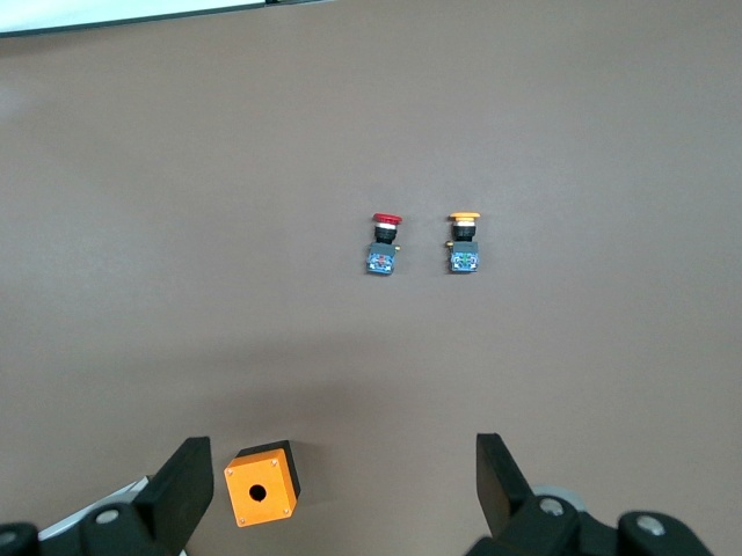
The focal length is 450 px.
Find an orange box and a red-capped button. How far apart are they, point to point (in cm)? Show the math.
Orange box: at (261, 477), depth ≈ 55.9 cm
Red-capped button: at (387, 219), depth ≈ 58.5 cm
Gap in the image plane ≈ 36.3 cm
Depth gap = 58.5 - 55.9 = 2.6 cm
Straight-line distance = √(gap in the image plane² + depth gap²) = √(36.3² + 2.6²) = 36.4 cm
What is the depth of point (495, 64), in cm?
59.4
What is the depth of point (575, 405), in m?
0.607
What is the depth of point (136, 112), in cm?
61.5
